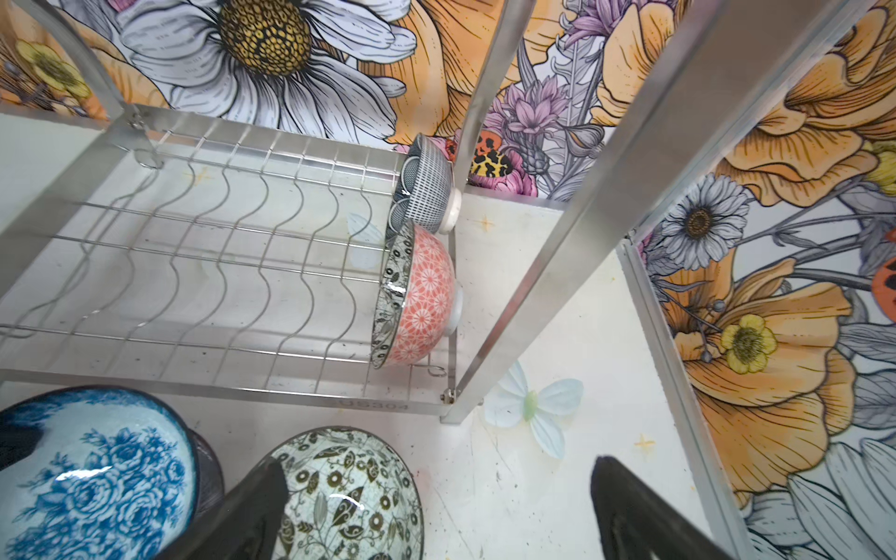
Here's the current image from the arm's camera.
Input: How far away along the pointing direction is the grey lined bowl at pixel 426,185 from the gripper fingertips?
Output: about 23.1 cm
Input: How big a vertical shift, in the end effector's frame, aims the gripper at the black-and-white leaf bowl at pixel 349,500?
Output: 14.3 cm down
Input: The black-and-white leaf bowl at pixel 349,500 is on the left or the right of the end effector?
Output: left
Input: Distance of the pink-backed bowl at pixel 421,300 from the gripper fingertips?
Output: about 12.7 cm
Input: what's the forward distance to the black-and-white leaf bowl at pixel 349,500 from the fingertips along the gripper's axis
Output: about 8.3 cm
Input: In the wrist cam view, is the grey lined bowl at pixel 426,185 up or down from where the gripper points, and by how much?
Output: 4.5 cm up
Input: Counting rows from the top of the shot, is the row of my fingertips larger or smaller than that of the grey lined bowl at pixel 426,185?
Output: larger
